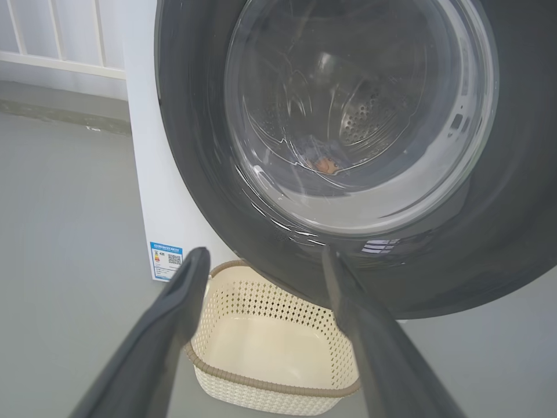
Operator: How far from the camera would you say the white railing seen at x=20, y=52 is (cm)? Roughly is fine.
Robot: 96 centimetres
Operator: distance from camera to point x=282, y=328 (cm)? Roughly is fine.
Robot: 59 centimetres
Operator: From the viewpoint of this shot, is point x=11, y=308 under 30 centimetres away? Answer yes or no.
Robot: No
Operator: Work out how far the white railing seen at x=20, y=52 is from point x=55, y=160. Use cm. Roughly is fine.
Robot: 50 centimetres
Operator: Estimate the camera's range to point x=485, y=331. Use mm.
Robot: 659 millimetres
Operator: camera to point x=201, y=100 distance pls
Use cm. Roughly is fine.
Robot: 37 centimetres
